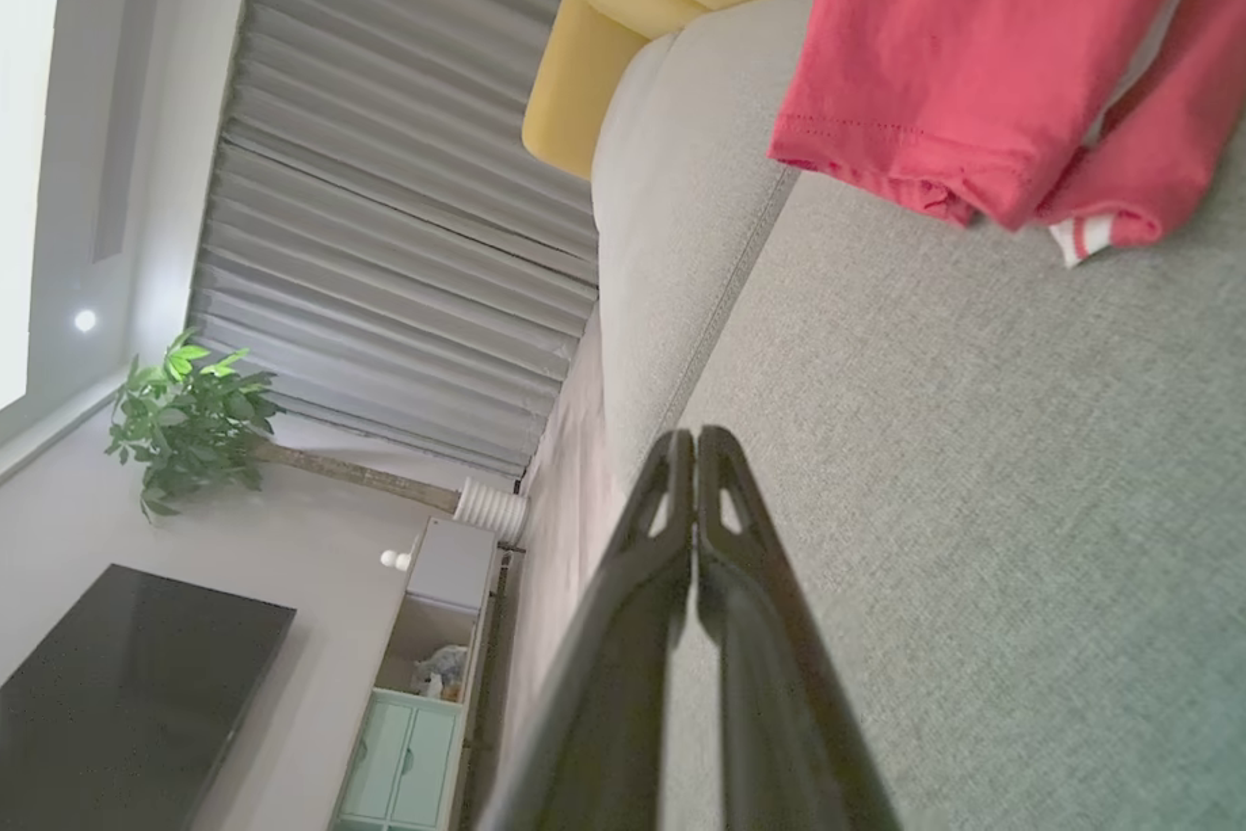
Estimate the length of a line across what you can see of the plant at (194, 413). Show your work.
True span ~ 78.2 cm
Opposite edges: (168, 515), (211, 351)
Span in the image = sqrt((211 - 168)**2 + (515 - 351)**2) = 170 px
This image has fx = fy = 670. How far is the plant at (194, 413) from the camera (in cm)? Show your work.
Depth = focal length * true span / span in the image = 670 * 78.2 / 170 = 308.2 cm
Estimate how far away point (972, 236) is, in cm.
20.4
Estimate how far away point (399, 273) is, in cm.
364.1
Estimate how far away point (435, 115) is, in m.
3.310
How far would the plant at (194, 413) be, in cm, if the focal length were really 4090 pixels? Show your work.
Depth = focal length * true span / span in the image = 4090 * 78.2 / 170 = 1881.4 cm
